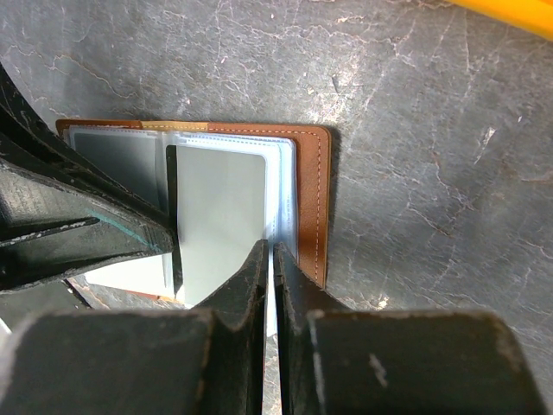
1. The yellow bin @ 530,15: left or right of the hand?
Should be right.
